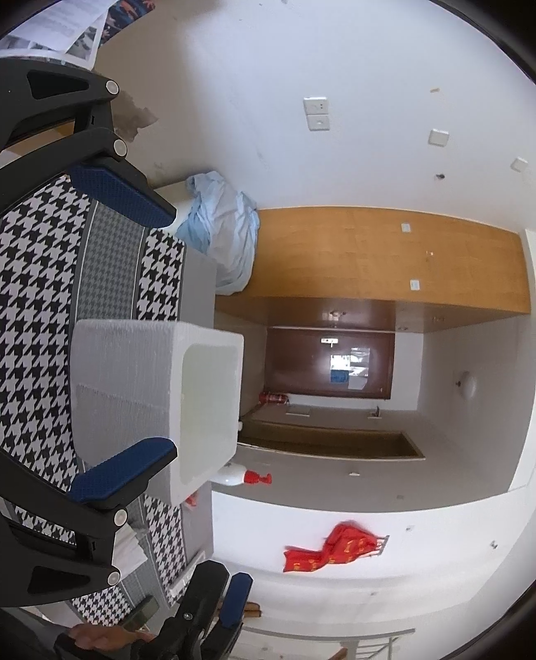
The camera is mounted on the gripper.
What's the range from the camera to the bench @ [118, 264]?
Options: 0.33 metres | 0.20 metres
0.33 metres
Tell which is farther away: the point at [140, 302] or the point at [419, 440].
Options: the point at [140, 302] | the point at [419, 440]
the point at [419, 440]
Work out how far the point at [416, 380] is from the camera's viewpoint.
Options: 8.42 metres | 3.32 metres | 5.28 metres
3.32 metres
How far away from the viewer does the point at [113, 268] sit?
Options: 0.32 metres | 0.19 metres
0.32 metres
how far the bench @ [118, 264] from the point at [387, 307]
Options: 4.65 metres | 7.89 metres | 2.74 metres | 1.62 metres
1.62 metres
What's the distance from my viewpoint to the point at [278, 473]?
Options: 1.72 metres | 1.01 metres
1.72 metres
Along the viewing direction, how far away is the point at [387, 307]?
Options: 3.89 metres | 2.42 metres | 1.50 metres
1.50 metres
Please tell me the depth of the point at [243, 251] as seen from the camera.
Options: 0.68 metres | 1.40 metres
1.40 metres
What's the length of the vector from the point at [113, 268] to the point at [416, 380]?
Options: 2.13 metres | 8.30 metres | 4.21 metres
4.21 metres
